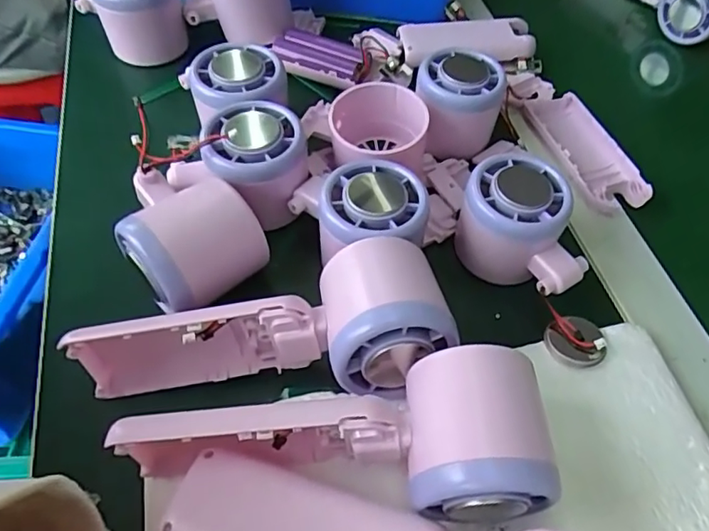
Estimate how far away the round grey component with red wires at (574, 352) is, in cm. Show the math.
Edges: (544, 342), (606, 342)
Real size ≈ 3.1 cm
Size in pixels = 606 − 544 = 62 px
Focal length ≈ 550 px
Distance from the camera = focal length × real size / size in pixels = 550 × 3.1 / 62 = 27.5 cm
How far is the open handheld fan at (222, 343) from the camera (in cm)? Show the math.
Edges: (96, 397), (439, 288)
Real size ≈ 16.7 cm
Size in pixels = √((439 − 96)² + (397 − 288)²) = 360 px
Distance from the camera = focal length × real size / size in pixels = 550 × 16.7 / 360 = 25.5 cm
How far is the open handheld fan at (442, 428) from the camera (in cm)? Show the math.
Edges: (114, 451), (532, 362)
Real size ≈ 16.7 cm
Size in pixels = √((532 − 114)² + (451 − 362)²) = 427 px
Distance from the camera = focal length × real size / size in pixels = 550 × 16.7 / 427 = 21.5 cm
